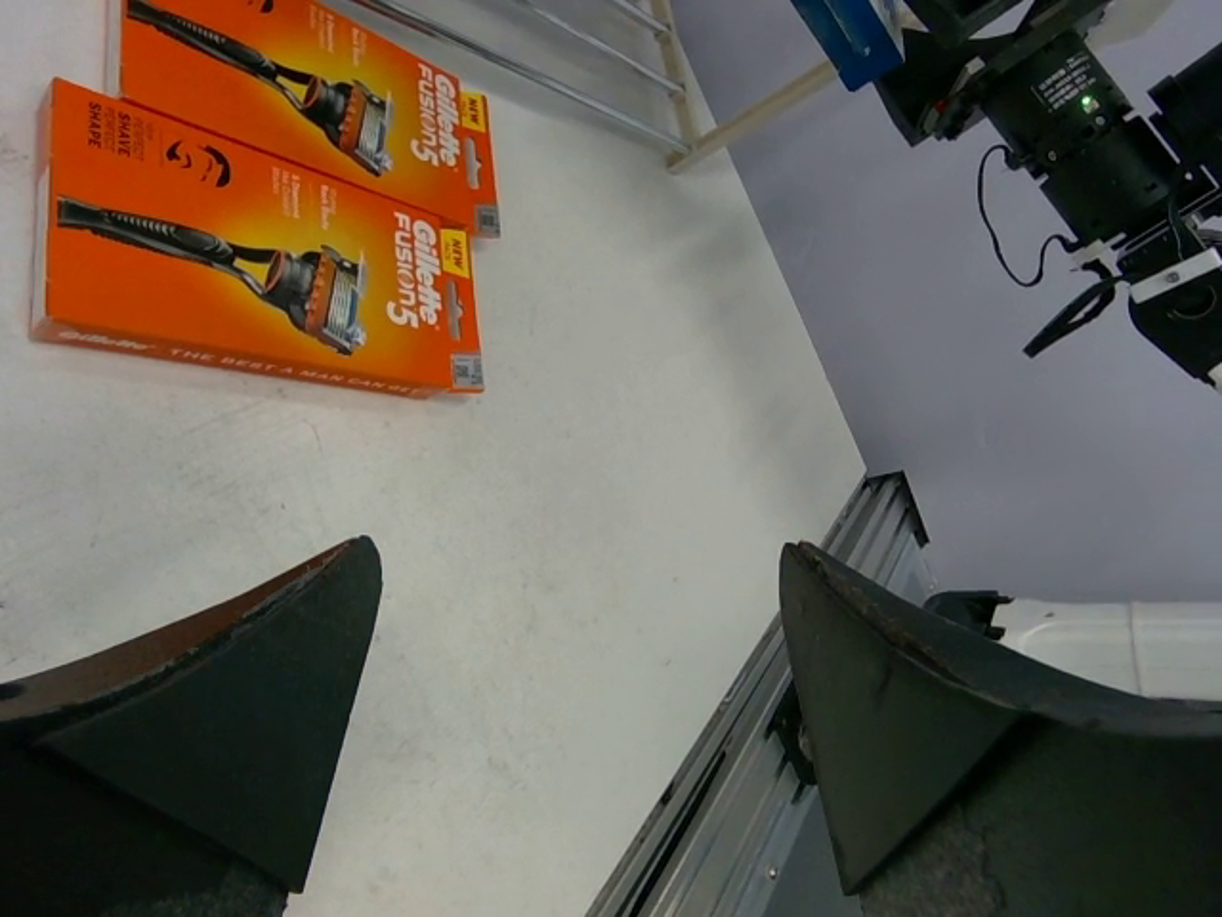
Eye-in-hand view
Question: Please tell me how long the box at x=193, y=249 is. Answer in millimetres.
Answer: Roughly 199 mm at its longest.

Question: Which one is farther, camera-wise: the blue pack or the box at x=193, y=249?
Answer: The blue pack.

